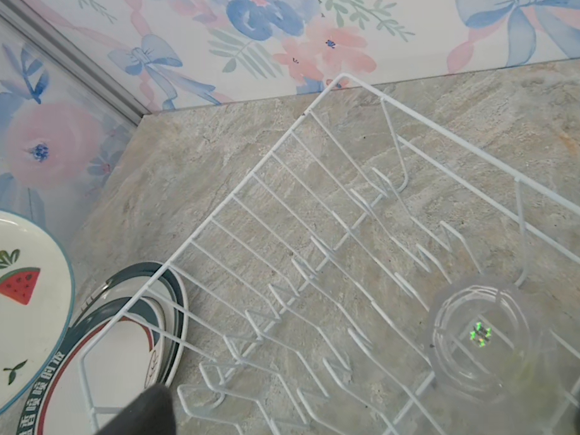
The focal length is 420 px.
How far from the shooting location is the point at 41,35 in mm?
713

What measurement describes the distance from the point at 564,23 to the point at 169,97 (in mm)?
632

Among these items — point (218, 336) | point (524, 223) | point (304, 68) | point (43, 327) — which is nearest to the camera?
point (524, 223)

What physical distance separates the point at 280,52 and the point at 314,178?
181 millimetres

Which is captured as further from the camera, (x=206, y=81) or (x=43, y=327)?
(x=206, y=81)

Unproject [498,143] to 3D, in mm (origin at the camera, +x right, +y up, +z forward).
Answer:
(212, 70, 396)

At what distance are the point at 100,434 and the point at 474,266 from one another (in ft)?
1.097

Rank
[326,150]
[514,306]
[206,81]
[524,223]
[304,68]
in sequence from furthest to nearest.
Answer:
1. [206,81]
2. [304,68]
3. [326,150]
4. [524,223]
5. [514,306]

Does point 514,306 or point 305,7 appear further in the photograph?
point 305,7

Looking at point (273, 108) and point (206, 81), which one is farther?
point (206, 81)

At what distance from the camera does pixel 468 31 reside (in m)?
0.429

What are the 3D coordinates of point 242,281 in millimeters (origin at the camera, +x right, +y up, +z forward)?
(-46, -63, 495)

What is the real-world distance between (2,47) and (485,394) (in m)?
0.777

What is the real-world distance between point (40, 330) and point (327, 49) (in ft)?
1.329

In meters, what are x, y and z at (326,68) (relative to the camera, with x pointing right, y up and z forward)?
(0.051, 0.192, 0.568)

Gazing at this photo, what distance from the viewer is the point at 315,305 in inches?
17.29

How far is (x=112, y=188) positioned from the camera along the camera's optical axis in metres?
0.753

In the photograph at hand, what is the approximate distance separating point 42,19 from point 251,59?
0.338 metres

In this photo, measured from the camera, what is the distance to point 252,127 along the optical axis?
0.631 metres

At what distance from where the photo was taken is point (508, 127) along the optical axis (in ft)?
1.302

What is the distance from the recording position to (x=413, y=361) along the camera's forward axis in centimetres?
36.0

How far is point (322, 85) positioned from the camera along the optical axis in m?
0.597

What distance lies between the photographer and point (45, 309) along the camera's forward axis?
1.459ft
